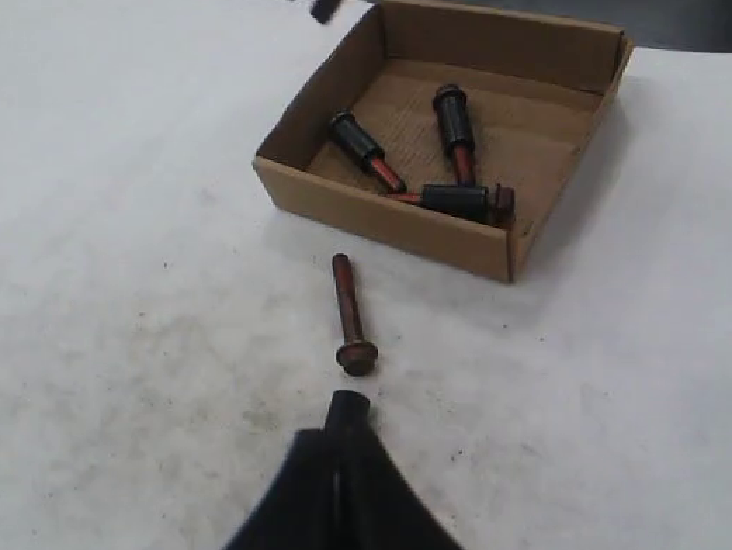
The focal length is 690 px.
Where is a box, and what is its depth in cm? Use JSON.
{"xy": [375, 217], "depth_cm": 35.9}
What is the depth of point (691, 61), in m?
0.405
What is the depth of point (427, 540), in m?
0.082
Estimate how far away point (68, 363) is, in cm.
37.9
